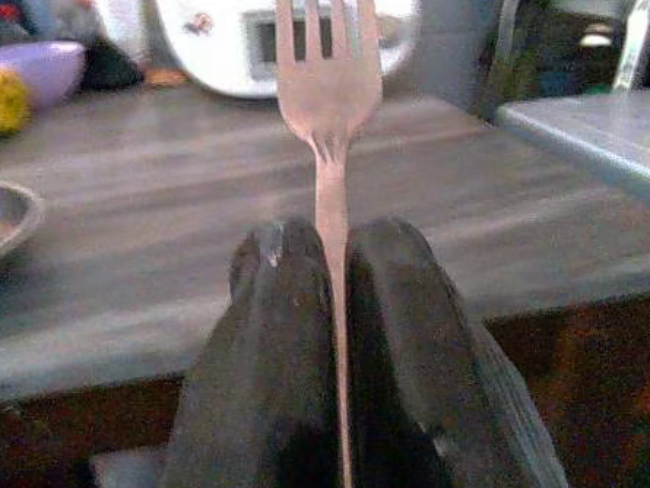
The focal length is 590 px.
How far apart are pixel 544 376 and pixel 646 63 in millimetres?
450

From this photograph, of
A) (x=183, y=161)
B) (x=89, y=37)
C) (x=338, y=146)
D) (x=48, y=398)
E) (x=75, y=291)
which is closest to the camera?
(x=338, y=146)

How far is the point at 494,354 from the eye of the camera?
7.0cm

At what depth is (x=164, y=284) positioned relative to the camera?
1.015ft

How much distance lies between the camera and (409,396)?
63 millimetres

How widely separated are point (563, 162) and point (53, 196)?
378mm

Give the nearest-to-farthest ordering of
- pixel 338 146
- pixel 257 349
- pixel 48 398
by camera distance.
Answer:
pixel 257 349, pixel 338 146, pixel 48 398

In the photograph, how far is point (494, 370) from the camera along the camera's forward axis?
0.221 feet

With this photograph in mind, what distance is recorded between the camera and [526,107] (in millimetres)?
623

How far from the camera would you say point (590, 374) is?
0.377 m

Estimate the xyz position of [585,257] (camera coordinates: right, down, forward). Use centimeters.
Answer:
(13.7, 0.7, 32.8)

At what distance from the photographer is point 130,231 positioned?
1.195 feet

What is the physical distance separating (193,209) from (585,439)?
0.974ft

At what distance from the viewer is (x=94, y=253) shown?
0.339 metres

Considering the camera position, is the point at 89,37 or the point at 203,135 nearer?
the point at 203,135

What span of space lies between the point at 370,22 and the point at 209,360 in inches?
3.71

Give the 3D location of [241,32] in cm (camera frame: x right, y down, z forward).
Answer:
(-9.0, -22.7, 61.9)

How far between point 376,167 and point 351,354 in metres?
0.381

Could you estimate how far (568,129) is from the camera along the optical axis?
1.813ft

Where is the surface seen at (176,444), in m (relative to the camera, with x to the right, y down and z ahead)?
(-0.015, 0.021, 0.060)

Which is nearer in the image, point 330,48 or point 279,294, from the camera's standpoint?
point 279,294

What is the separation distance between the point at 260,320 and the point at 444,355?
0.069ft

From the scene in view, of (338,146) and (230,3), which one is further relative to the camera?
(230,3)
